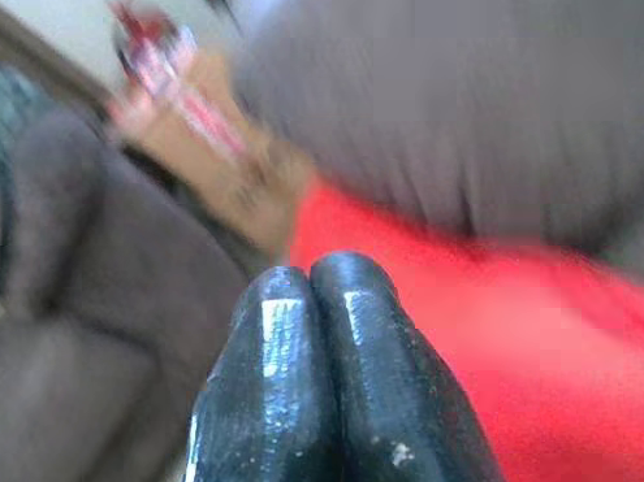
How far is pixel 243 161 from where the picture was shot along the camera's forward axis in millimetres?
1047

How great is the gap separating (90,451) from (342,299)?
93.3cm

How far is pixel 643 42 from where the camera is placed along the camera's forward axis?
22.8 centimetres

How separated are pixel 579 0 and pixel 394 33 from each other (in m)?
0.077

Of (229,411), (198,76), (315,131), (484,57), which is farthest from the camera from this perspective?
(198,76)

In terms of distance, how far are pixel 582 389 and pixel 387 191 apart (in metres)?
0.127

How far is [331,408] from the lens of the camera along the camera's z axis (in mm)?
60

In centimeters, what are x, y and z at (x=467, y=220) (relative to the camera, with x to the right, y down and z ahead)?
(6.9, -1.0, 25.8)

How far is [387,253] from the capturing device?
11.99 inches

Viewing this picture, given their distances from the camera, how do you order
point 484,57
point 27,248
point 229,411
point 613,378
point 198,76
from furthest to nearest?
point 198,76 > point 27,248 > point 484,57 > point 613,378 > point 229,411

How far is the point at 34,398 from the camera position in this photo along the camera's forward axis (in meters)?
0.805

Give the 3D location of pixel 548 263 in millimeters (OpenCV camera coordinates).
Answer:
(107, 11, 257)

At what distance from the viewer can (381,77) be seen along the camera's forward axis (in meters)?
0.255

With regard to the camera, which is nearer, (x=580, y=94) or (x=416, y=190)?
(x=580, y=94)

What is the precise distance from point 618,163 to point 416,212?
9.0cm

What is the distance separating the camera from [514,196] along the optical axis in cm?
24.5

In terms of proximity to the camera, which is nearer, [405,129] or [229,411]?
[229,411]

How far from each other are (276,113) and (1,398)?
0.749 meters

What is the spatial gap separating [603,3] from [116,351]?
808 mm

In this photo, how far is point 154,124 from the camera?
95.6cm

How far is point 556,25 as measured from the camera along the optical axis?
0.229 metres

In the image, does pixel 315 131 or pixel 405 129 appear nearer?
pixel 405 129

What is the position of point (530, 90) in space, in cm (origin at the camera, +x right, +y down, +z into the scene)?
(8.8, -6.4, 23.1)
